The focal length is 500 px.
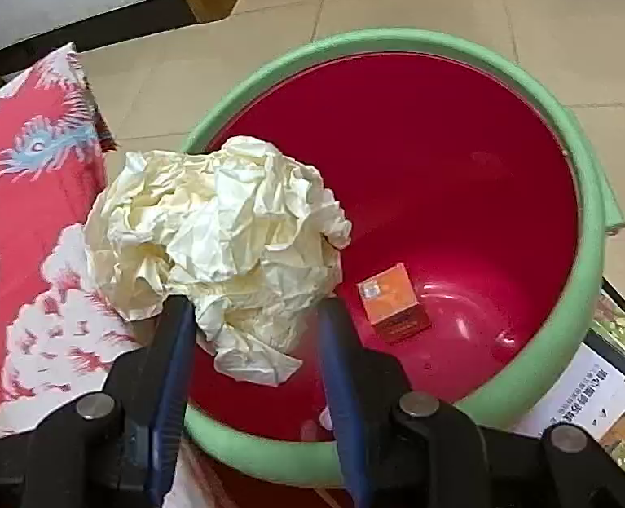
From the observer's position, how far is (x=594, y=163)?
7.80 inches

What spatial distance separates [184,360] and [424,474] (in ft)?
0.168

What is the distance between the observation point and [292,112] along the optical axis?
0.320 metres

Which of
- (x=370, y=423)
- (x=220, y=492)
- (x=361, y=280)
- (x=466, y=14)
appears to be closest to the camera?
(x=370, y=423)

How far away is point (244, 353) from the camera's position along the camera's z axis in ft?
0.377

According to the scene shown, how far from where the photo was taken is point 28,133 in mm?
318

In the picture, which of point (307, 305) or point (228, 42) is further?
point (228, 42)

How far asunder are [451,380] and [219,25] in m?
1.310

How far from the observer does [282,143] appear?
1.084 ft

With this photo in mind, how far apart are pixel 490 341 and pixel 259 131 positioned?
265 millimetres

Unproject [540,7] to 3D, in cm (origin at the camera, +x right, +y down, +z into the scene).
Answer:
(57.3, -56.7, 102.1)

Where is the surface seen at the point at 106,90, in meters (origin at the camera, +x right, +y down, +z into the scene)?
(-0.632, -0.496, 1.391)

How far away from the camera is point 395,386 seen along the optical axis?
0.294 feet

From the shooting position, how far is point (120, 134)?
1243 millimetres

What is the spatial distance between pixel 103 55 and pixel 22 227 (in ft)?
5.001

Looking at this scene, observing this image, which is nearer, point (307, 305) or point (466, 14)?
point (307, 305)

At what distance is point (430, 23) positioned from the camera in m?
1.105
